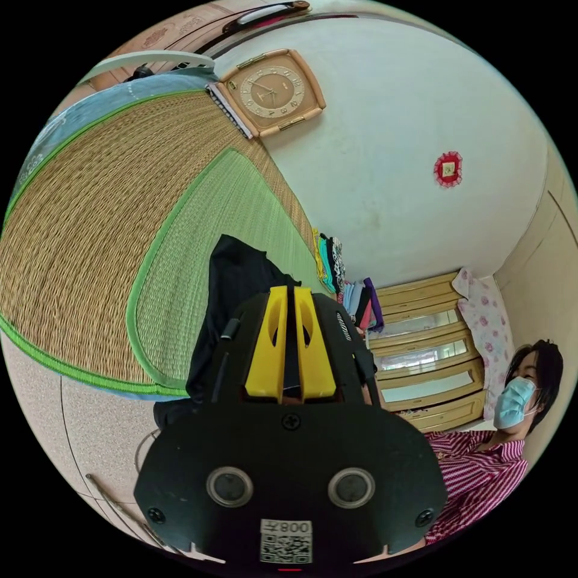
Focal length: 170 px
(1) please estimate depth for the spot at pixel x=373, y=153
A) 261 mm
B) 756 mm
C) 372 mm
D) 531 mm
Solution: B) 756 mm
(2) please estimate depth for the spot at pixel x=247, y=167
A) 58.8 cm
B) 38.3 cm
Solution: A) 58.8 cm
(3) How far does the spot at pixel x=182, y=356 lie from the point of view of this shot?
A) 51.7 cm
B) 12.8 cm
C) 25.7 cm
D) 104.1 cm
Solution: C) 25.7 cm
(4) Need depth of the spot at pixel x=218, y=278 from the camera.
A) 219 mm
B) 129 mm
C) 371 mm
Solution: C) 371 mm
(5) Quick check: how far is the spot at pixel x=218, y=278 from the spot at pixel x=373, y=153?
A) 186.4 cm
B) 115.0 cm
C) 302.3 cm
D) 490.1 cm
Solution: B) 115.0 cm
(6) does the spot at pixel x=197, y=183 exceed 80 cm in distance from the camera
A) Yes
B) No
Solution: B) No
